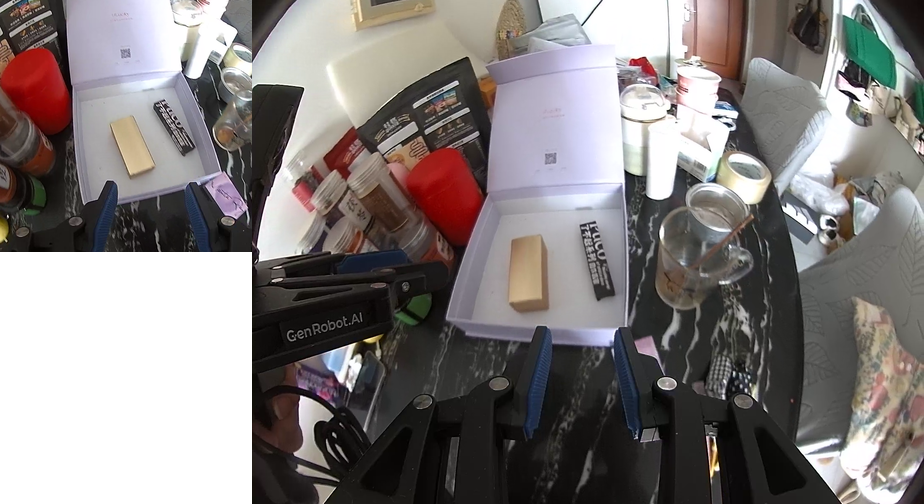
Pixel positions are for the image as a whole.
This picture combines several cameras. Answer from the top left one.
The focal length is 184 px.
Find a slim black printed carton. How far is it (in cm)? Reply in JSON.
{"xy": [173, 127], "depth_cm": 34.6}
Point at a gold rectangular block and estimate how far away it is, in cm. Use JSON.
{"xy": [132, 149], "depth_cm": 29.9}
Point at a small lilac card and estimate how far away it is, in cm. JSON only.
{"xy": [225, 197], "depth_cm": 30.4}
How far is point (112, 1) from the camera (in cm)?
30.0
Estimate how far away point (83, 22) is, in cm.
29.8
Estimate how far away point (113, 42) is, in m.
0.320
